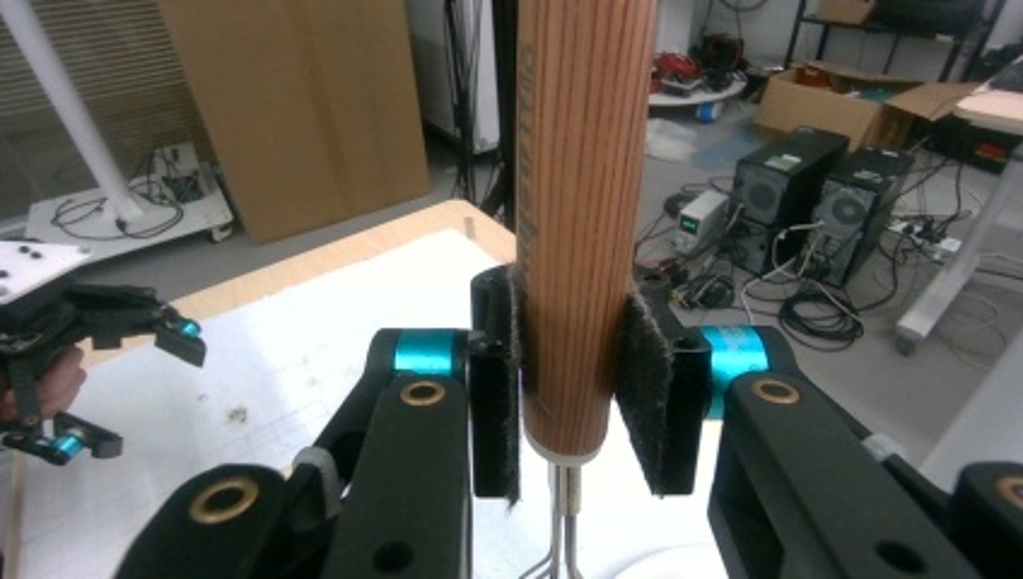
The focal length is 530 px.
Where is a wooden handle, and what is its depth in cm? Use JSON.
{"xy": [585, 37], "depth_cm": 7.0}
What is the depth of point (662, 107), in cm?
280.0
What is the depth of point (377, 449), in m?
0.06
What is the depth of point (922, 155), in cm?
228.0
